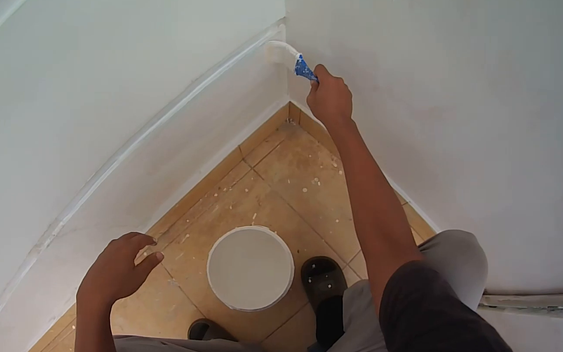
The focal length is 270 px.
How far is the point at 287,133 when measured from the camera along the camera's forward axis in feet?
2.755

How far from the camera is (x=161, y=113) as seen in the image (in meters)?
0.443

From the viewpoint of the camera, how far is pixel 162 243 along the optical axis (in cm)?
73.7

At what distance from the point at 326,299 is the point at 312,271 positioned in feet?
0.298

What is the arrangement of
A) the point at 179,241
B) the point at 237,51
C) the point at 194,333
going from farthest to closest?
the point at 179,241 > the point at 194,333 > the point at 237,51

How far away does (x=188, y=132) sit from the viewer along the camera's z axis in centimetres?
53.7

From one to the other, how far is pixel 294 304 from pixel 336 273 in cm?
14.2

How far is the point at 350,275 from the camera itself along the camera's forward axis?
27.89 inches

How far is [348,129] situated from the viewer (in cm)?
44.5

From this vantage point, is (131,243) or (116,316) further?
(116,316)

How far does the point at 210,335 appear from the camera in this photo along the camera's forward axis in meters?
0.625

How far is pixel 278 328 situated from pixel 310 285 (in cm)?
16.3

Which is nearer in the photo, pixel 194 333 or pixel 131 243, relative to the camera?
pixel 131 243

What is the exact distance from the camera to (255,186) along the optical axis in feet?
2.591

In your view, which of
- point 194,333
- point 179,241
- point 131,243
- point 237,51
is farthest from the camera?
point 179,241

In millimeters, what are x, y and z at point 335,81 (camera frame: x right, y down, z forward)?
(100, -166, 454)

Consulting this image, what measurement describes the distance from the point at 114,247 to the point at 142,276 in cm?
5.5

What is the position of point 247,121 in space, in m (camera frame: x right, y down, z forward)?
(-0.086, -0.139, 0.669)

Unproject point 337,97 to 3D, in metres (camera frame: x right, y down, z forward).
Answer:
(0.103, -0.139, 0.457)

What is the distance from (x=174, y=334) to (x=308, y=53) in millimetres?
811

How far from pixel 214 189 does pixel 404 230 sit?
0.574 metres

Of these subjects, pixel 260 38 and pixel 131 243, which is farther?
pixel 260 38

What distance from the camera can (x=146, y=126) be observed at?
17.06 inches
